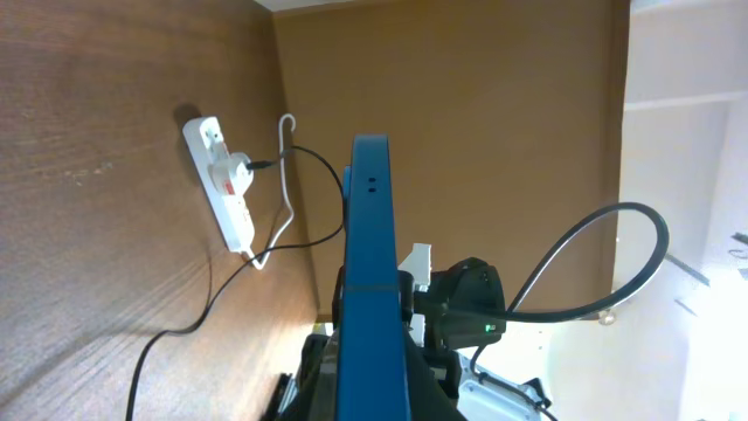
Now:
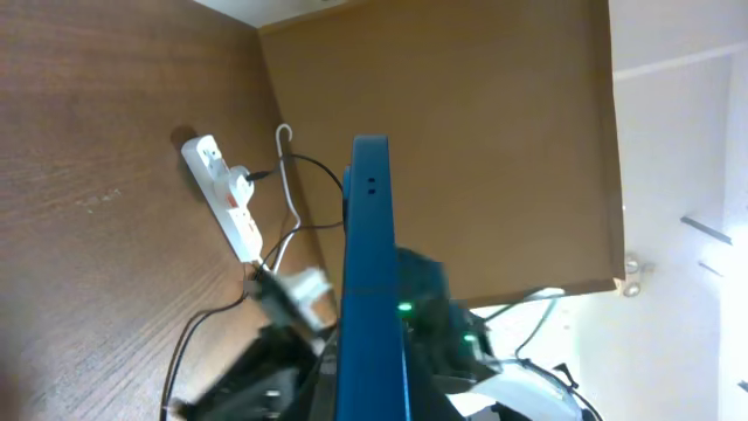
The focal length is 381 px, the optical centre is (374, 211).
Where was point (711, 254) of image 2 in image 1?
[688, 293]
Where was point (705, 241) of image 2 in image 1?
[684, 279]
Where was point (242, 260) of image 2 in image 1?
[232, 249]
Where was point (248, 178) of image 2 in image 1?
[248, 166]
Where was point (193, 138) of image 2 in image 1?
[196, 118]
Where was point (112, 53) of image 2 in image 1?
[122, 18]
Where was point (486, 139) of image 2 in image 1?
[491, 155]
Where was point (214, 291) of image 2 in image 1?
[199, 280]
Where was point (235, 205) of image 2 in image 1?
[232, 192]
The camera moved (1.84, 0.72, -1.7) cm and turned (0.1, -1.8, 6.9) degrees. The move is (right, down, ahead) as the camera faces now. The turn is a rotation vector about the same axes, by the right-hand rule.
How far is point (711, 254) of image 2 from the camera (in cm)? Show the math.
Match in image 1: (688, 293)
Lens distortion: small
Corrected for the turn = (688, 293) rotated by (-0.1, 1.8, -6.9) degrees = (717, 256)
Shift in x = 717 - 711 = 6 px, too small to triangulate
Depth by eye: about 259.2 cm
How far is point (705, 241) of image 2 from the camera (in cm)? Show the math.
Match in image 1: (684, 279)
Lens distortion: small
Corrected for the turn = (684, 279) rotated by (-0.1, 1.8, -6.9) degrees = (711, 242)
Shift in x = 711 - 705 = 6 px, too small to triangulate
Depth by eye: about 256.2 cm
